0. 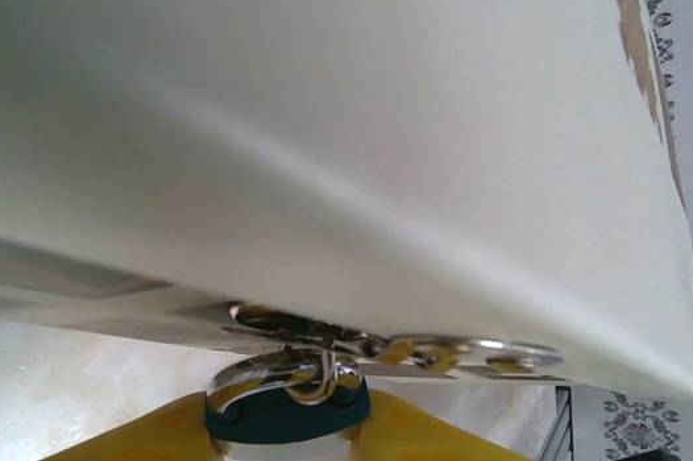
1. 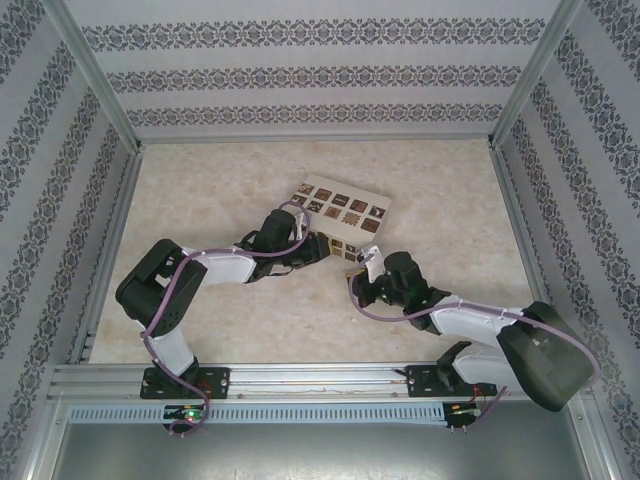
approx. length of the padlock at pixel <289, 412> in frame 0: 2.6 cm.
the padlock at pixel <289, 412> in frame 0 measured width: 1.6 cm.
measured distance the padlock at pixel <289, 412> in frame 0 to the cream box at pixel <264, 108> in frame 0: 5.3 cm.
